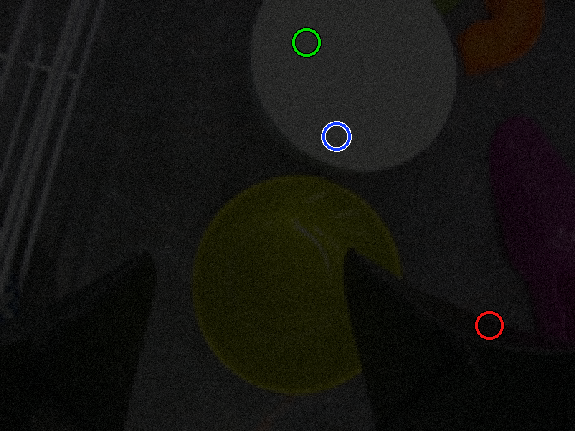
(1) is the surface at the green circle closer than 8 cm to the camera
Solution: nope
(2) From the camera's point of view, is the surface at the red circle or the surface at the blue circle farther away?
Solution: surface at the blue circle
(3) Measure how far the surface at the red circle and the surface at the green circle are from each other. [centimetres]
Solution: 17.2
